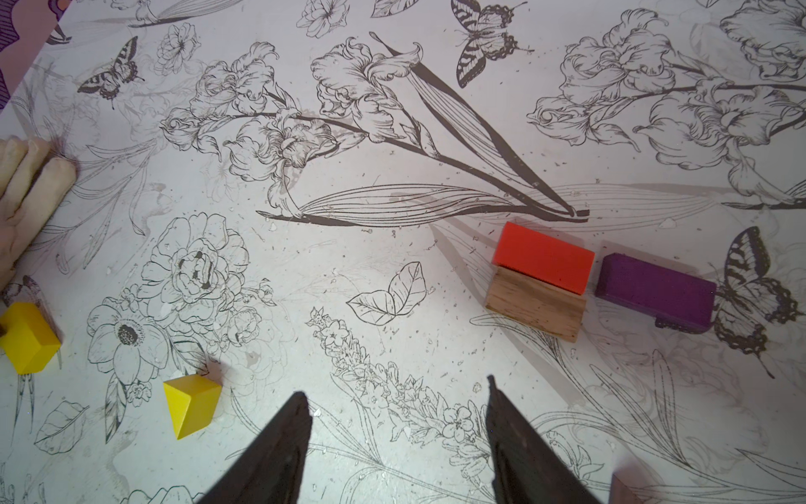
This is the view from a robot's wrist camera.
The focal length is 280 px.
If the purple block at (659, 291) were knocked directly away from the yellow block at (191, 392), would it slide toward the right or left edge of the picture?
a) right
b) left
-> a
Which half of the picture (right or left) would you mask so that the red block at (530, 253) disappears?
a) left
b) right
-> b
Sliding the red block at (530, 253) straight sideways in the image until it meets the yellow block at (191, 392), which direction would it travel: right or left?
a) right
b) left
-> b
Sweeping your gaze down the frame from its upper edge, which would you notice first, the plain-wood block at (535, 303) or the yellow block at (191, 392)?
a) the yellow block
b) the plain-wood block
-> b
